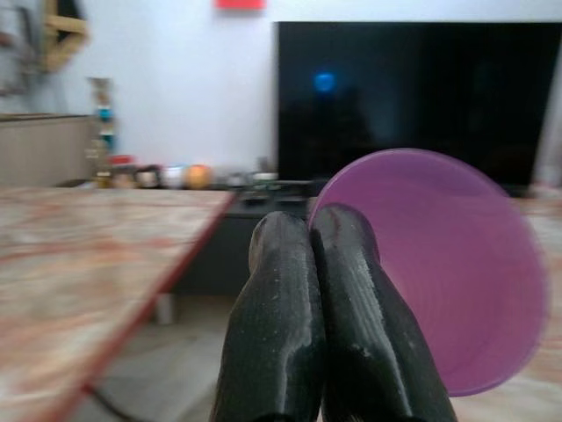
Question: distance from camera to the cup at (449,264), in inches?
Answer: About 5.3in.

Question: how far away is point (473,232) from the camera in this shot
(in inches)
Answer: About 5.0in.

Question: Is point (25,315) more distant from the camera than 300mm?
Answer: Yes.

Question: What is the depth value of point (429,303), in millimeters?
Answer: About 138mm.

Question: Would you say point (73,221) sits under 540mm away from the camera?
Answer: No.

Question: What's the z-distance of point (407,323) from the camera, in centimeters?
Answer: About 6.1cm.

